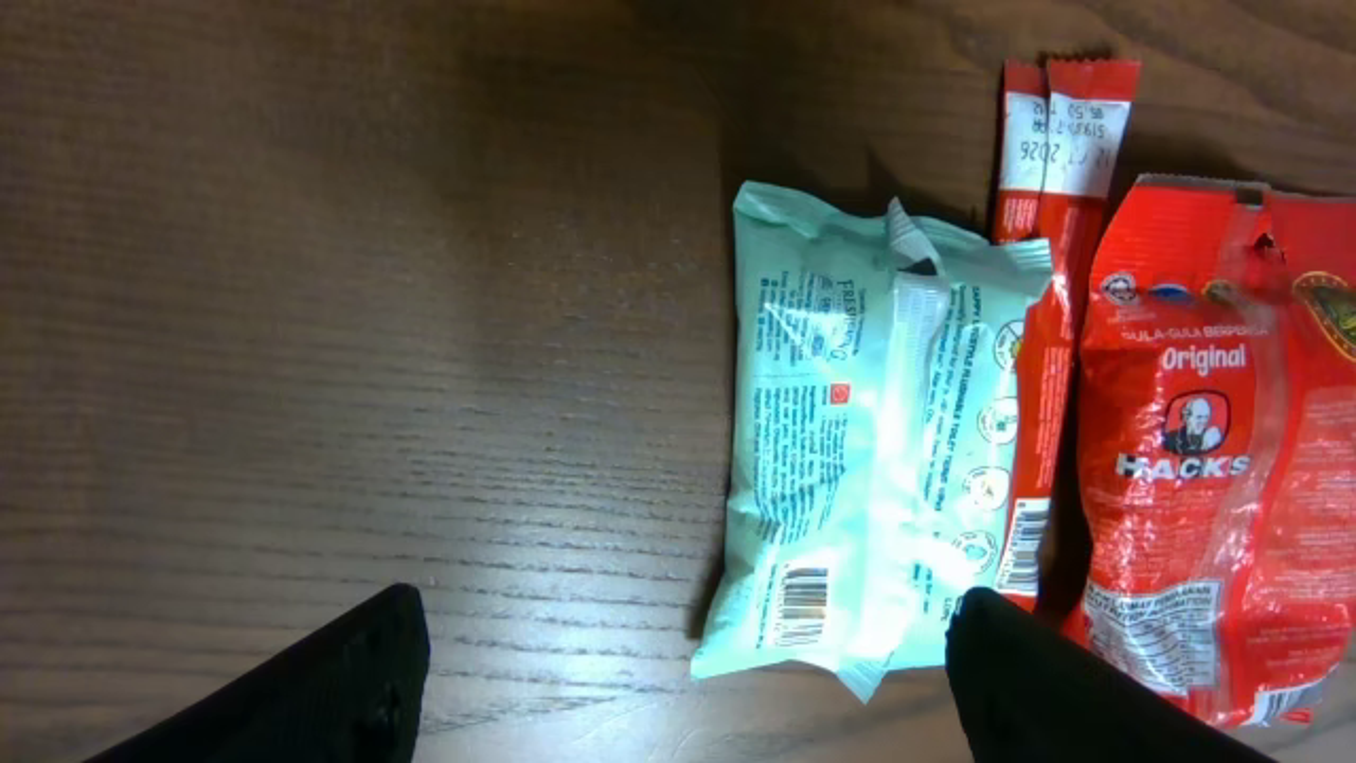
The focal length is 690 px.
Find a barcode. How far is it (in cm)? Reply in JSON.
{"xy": [801, 594], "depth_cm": 17.9}
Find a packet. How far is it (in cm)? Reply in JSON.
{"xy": [1217, 405], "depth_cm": 16.9}
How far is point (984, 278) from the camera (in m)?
0.16
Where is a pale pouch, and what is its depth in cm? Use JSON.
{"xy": [840, 314], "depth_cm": 16.0}
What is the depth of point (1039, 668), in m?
0.07
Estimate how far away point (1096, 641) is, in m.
0.19
